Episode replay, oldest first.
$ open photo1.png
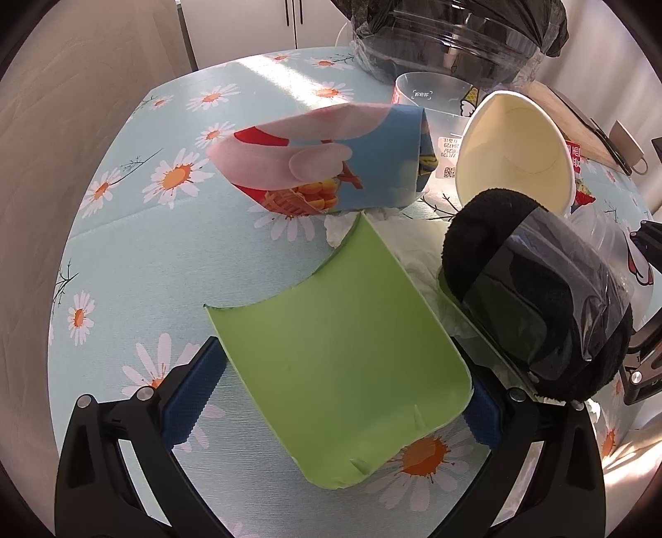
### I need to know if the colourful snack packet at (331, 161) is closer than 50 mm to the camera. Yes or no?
No.

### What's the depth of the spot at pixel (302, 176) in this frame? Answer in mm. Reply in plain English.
About 107 mm.

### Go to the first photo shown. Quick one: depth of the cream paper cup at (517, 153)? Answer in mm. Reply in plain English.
Depth: 86 mm.

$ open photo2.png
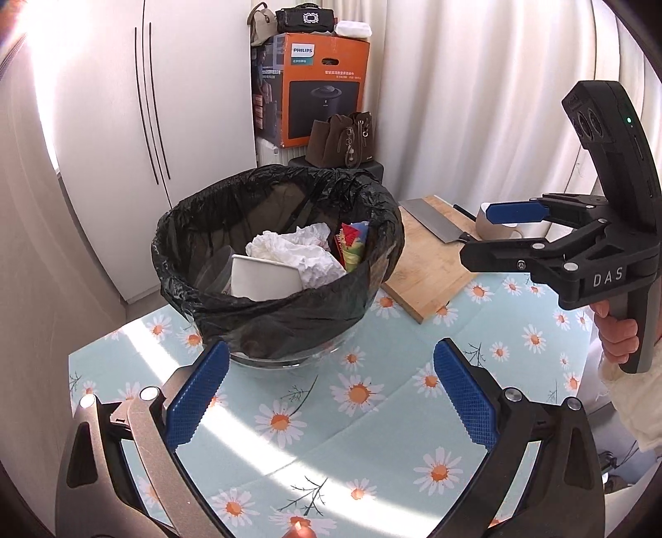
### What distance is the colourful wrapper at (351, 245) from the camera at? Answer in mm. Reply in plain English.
Somewhere near 265 mm.

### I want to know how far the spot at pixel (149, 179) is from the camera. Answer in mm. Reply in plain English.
Looks like 910 mm.

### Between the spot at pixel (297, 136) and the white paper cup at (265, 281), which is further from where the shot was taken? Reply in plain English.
That would be the spot at pixel (297, 136).

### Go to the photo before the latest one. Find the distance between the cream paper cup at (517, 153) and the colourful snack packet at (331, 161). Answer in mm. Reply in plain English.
They're about 89 mm apart.

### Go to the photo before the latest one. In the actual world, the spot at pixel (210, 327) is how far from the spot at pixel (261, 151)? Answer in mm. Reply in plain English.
Around 87 mm.

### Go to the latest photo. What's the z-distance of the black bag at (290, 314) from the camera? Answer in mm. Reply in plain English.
It's roughly 172 mm from the lens.

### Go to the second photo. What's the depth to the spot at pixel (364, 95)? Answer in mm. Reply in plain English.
The depth is 1026 mm.

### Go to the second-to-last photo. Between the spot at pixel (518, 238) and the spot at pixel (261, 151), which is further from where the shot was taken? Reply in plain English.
I think the spot at pixel (261, 151).

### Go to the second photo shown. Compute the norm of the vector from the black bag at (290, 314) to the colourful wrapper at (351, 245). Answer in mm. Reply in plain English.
roughly 120 mm

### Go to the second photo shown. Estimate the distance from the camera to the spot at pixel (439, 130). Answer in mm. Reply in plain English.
Maybe 812 mm.

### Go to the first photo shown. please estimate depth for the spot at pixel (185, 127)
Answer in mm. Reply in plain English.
193 mm.

